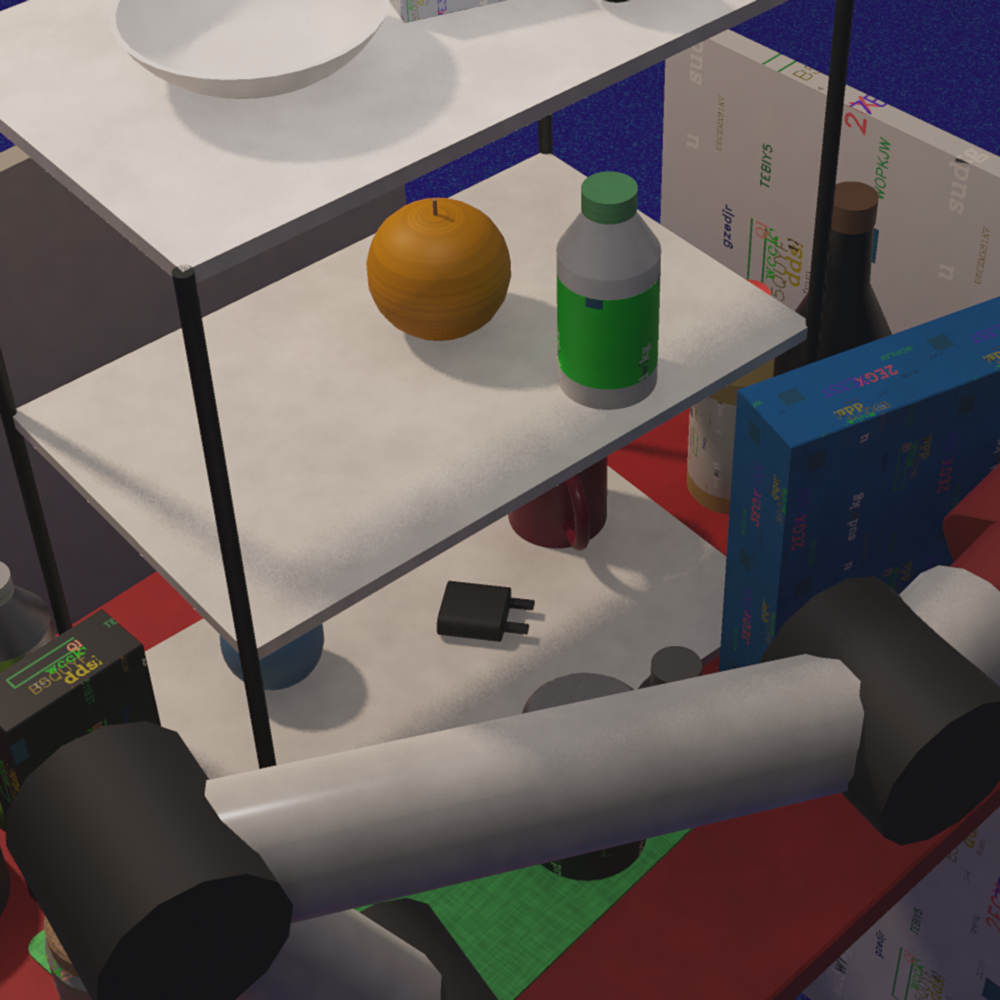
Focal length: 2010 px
The Euclidean distance from the surface at (612, 793) to the plug located at (479, 611) measures 18.2 inches.
From where the picture was taken, the bowl located at (244, 41) is about 38.0 inches away.
Measured from the camera, the plug located at (479, 611) is 52.0 inches away.
The bottle located at (608, 298) is at a depth of 42.3 inches.
From the lens, the surface at (778, 879) is about 47.0 inches away.
